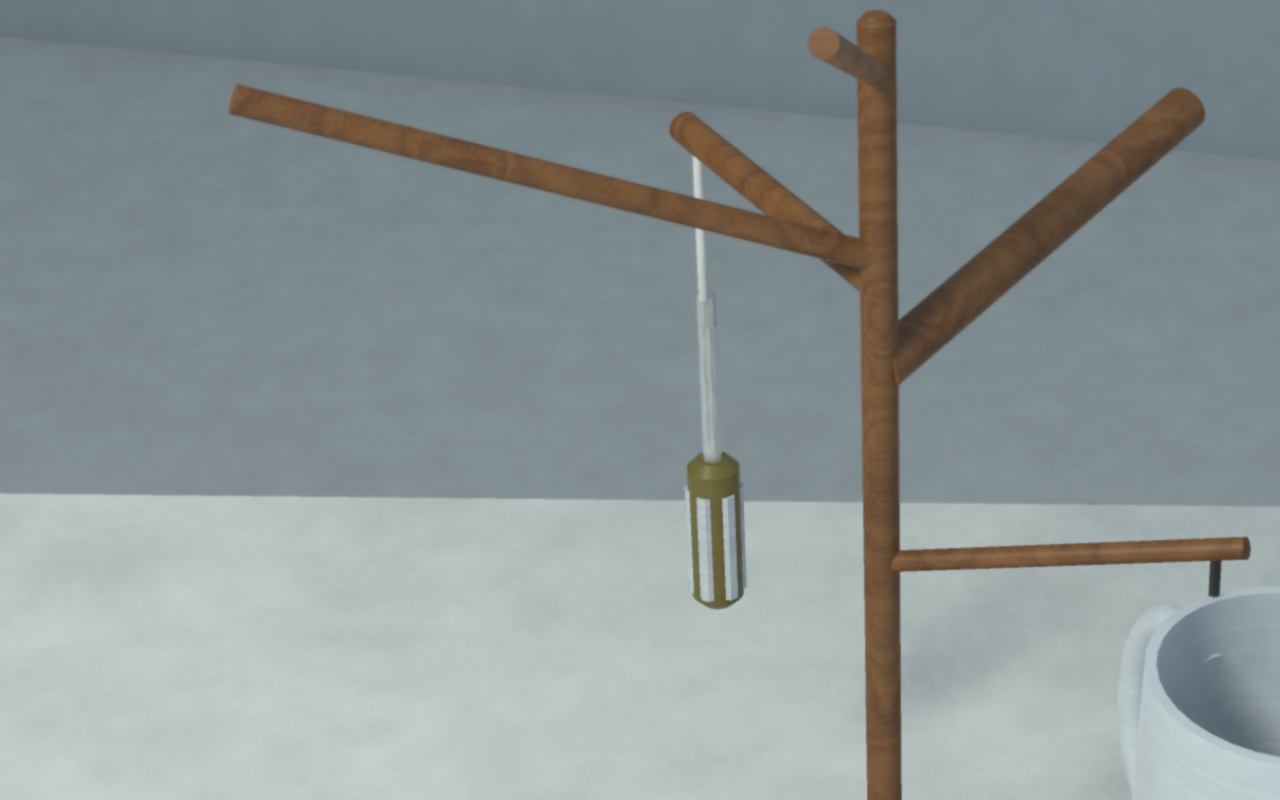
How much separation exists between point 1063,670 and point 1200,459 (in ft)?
5.975

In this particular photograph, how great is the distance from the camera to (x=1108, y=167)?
0.830 m

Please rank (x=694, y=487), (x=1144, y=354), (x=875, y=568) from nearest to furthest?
1. (x=875, y=568)
2. (x=694, y=487)
3. (x=1144, y=354)

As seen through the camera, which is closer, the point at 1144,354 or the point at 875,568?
the point at 875,568

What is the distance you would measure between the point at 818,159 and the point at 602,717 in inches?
99.74

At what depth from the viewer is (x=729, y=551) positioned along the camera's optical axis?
90.5 cm

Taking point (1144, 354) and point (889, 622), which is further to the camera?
point (1144, 354)

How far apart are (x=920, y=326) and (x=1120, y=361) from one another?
7.464 ft

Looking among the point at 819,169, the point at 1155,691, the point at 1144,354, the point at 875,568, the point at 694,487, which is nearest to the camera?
the point at 1155,691

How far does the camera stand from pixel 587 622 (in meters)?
1.097

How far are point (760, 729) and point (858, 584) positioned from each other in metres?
0.103

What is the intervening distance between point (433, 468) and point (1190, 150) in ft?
3.674

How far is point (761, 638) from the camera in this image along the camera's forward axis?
1.081m

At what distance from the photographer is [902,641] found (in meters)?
1.074

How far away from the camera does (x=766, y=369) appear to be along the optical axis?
9.986ft

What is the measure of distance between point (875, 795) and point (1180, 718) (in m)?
0.141

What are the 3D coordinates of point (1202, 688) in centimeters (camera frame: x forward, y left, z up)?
(78.0, -15.1, -7.7)

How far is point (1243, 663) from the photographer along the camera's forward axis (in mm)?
780

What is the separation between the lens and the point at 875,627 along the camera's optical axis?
817mm

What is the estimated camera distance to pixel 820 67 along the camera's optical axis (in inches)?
142.61

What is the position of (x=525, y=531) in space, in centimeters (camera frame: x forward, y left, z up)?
(115.9, 4.6, -5.2)

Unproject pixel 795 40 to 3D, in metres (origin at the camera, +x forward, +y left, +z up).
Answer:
(3.618, -0.193, 0.446)

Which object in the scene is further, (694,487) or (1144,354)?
(1144,354)
